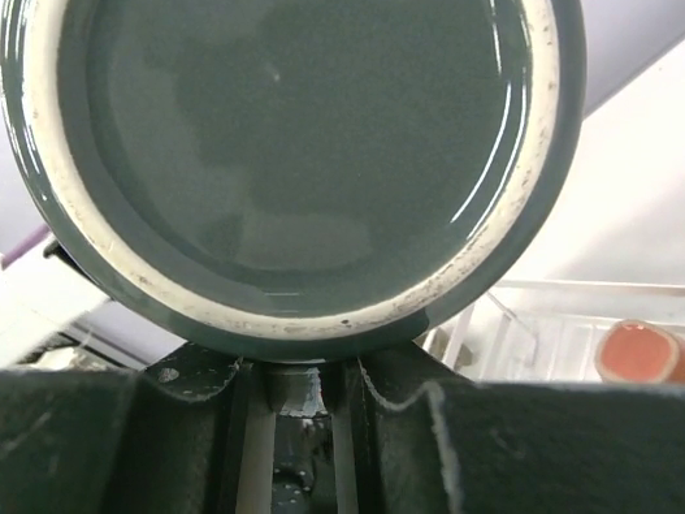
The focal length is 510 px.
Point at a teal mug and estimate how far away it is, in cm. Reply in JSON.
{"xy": [294, 104], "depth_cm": 7.0}
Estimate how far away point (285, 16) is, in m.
0.068
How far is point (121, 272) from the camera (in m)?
0.072
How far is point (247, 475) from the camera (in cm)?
6.2
